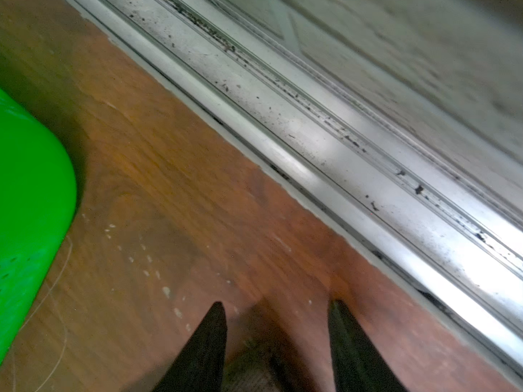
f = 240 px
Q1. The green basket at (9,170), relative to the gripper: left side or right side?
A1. left

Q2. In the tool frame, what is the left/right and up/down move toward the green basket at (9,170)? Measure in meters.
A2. left by 0.105 meters / up by 0.050 meters

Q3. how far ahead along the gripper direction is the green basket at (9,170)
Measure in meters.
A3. ~0.020 meters

